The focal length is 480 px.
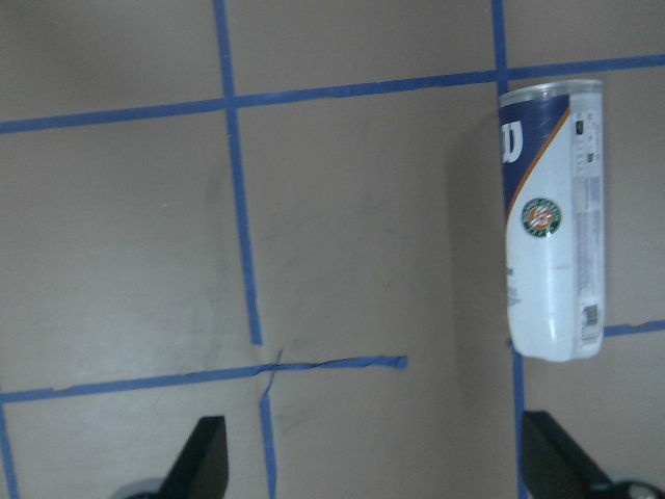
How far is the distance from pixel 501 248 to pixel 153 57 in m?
0.348

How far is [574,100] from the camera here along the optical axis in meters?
0.358

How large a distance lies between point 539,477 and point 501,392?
34.7 cm

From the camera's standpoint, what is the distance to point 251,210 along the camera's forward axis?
1.401 feet

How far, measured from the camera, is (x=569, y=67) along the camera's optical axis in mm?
423

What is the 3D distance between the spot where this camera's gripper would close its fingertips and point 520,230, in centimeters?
27.6

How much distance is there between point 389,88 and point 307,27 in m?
0.086

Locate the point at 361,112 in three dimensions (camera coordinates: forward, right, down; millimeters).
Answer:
(419, 24, -120)

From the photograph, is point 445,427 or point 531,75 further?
point 445,427

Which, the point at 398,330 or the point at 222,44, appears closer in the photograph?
the point at 222,44

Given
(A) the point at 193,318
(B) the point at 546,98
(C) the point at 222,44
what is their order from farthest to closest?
(A) the point at 193,318
(C) the point at 222,44
(B) the point at 546,98

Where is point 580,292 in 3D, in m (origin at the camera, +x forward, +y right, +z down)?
(0.379, 0.194, 0.033)

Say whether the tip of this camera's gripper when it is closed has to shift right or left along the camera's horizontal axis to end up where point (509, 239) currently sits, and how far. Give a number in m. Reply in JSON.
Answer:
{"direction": "right", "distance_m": 0.134}

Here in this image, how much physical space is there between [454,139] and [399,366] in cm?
21.2

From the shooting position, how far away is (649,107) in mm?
428

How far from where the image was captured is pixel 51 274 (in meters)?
0.429

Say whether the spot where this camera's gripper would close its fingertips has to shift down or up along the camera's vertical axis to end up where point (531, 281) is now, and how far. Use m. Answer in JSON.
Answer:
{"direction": "up", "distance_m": 0.034}

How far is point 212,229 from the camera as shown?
0.428m

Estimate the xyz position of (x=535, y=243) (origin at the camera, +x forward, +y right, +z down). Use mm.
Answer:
(381, 159, -6)

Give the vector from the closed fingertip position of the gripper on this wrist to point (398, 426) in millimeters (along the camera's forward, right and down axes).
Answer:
(296, 49, 108)

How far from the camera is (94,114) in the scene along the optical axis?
1.354 ft

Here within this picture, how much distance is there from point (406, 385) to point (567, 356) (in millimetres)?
142

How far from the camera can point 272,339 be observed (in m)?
0.442

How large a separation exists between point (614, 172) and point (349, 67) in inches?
10.10

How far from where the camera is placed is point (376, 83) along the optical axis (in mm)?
417

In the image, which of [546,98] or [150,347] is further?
[150,347]

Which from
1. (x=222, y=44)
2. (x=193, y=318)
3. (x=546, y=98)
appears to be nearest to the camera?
(x=546, y=98)
